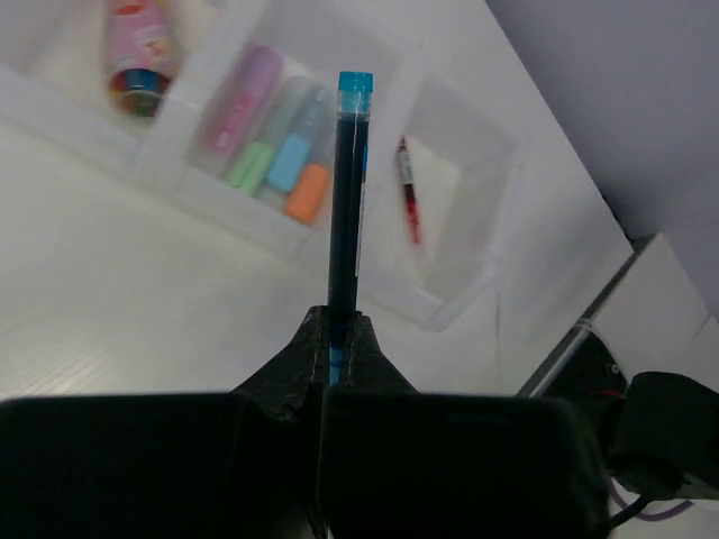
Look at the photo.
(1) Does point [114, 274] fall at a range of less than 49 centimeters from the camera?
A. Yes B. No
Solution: A
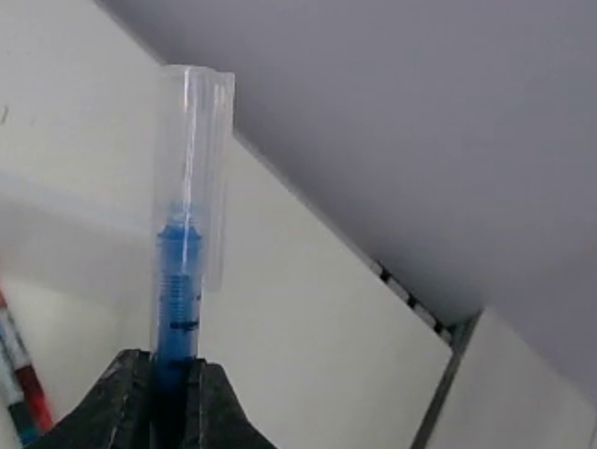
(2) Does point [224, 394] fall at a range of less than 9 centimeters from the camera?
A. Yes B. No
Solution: B
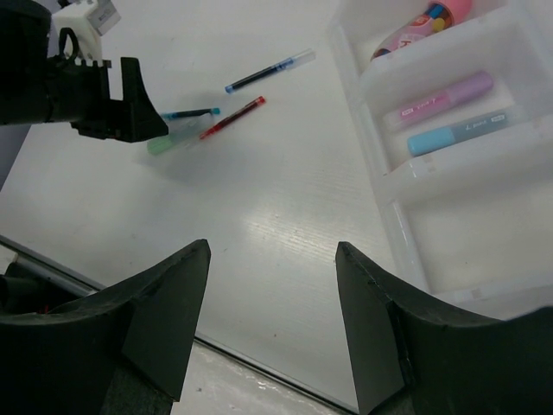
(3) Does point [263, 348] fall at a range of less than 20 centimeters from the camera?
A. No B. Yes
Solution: A
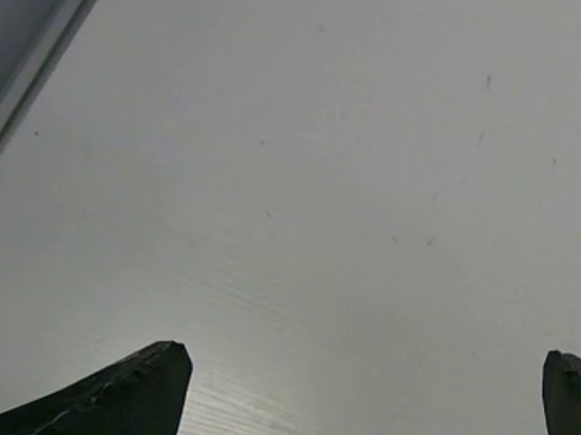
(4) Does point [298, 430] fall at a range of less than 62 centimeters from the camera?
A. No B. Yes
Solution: B
